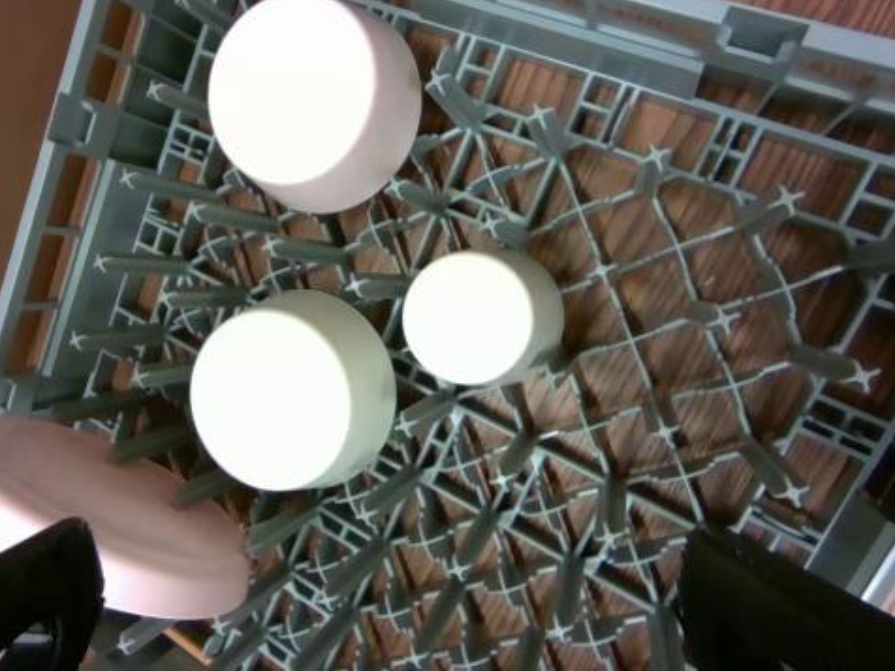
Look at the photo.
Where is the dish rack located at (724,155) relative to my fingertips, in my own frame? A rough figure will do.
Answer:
17 cm right, then 2 cm up, then 26 cm forward
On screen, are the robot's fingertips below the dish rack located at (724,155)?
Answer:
yes
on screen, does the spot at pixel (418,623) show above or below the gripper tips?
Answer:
below
